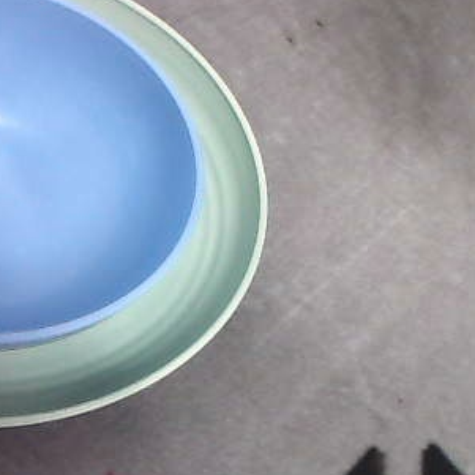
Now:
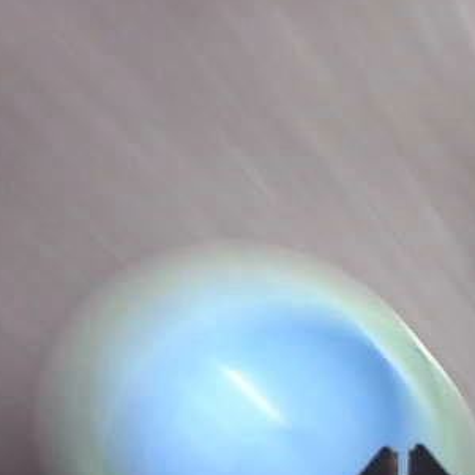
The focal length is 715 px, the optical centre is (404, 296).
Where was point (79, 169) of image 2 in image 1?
out of view
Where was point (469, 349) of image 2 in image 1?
[298, 121]
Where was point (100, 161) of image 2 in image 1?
out of view
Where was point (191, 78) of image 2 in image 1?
out of view
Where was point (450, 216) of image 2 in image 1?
out of view
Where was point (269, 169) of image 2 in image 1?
out of view
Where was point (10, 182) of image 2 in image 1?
out of view
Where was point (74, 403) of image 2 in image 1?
out of view
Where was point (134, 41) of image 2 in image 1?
out of view
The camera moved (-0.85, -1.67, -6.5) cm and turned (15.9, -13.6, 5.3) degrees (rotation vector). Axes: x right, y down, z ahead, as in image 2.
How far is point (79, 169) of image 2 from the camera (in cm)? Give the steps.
Same point in image 1: out of view, so can't triangulate
Depth by eye ≈ 47.2 cm
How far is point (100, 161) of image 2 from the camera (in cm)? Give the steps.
Same point in image 1: out of view, so can't triangulate
Depth by eye ≈ 48.0 cm
